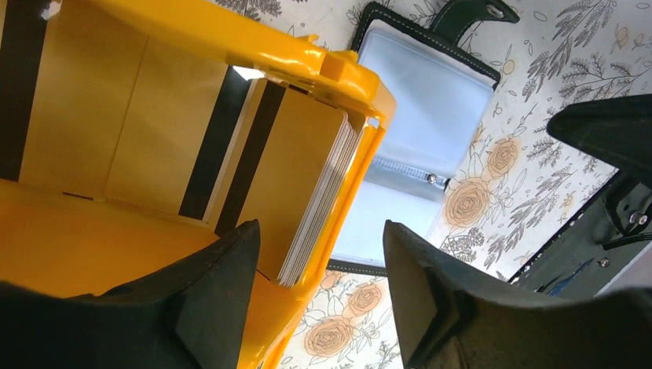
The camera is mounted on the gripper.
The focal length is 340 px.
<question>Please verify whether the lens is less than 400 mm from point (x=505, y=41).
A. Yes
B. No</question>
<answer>A.</answer>
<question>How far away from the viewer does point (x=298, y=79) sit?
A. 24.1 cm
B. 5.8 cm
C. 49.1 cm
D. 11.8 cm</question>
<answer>D.</answer>
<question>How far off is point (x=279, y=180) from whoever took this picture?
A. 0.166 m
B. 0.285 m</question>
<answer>A.</answer>
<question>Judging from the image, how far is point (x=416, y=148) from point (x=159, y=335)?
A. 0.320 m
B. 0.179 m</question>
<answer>B.</answer>
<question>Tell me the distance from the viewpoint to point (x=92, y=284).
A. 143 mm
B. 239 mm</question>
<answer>A.</answer>
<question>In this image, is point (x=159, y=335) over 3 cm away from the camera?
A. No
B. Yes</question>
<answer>B.</answer>
